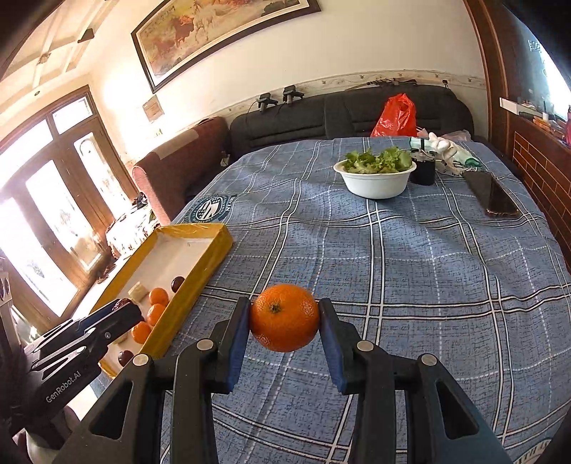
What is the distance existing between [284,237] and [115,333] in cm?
28.6

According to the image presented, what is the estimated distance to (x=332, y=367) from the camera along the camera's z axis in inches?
2.98

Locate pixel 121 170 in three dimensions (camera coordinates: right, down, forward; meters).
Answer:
(-2.450, -1.168, 2.536)

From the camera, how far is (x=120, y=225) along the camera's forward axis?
78.99 inches

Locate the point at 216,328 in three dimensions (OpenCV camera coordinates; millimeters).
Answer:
(-30, 37, 92)

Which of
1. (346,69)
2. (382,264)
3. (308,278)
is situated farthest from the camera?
(346,69)

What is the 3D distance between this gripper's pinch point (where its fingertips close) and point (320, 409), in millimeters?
121

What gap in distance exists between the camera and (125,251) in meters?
2.090

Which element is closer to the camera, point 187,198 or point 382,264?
point 382,264

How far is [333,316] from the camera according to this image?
98 millimetres

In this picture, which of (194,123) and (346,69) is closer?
(346,69)

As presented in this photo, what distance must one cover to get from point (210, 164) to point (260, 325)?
178.7 cm

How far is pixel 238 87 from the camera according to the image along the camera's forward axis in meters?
1.510

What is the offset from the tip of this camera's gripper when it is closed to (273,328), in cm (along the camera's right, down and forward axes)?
(-0.5, 0.3, -2.9)

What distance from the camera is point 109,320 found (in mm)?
118

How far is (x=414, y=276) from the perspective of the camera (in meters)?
0.232

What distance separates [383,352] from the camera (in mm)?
70

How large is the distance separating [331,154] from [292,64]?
1335mm

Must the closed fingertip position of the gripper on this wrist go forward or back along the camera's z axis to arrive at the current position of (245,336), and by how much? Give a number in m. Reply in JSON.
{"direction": "back", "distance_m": 0.032}

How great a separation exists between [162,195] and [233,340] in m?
1.521

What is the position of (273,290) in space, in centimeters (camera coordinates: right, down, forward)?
(-0.4, 2.3, 11.3)

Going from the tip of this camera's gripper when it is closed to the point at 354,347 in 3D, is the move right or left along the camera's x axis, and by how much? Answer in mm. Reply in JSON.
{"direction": "right", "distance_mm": 27}

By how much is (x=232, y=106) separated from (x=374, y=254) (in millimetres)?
1971

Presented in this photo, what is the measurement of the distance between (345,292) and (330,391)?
11.8cm

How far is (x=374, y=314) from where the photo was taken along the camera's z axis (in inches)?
8.57

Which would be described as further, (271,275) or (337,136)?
(337,136)

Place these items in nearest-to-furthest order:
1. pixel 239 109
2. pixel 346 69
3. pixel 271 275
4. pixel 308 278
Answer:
pixel 308 278
pixel 271 275
pixel 346 69
pixel 239 109
